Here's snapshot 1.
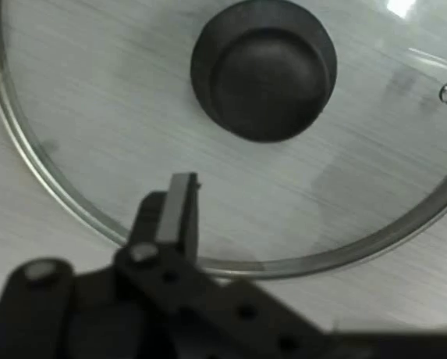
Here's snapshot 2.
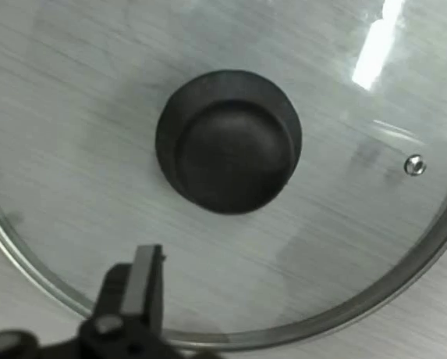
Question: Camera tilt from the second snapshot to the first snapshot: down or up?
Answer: down

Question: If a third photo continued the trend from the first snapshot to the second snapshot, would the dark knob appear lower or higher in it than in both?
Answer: lower

